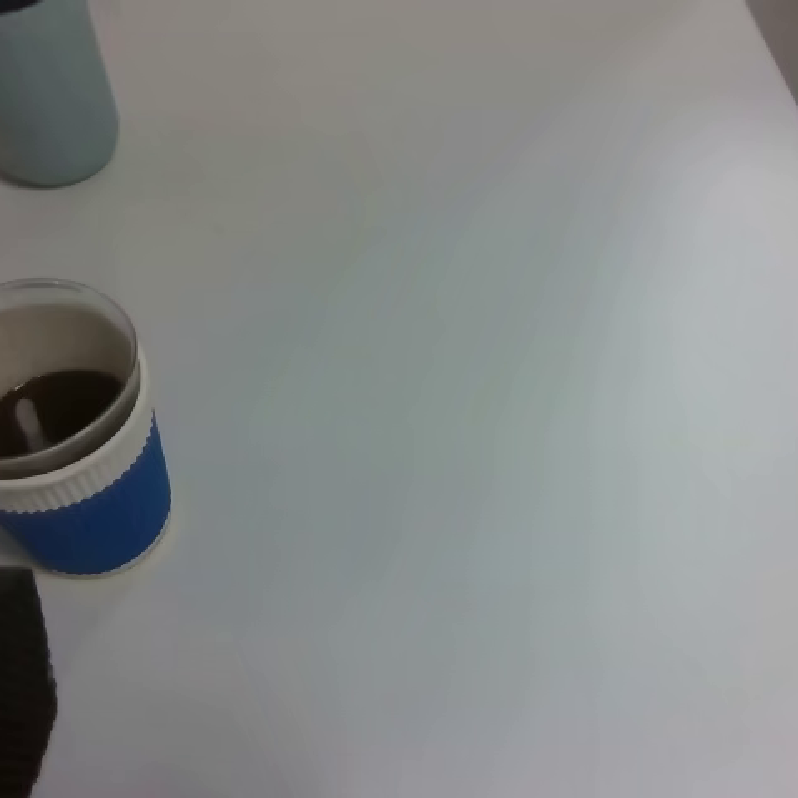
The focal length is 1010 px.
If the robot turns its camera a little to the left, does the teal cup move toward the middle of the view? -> yes
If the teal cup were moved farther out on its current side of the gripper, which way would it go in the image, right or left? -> left
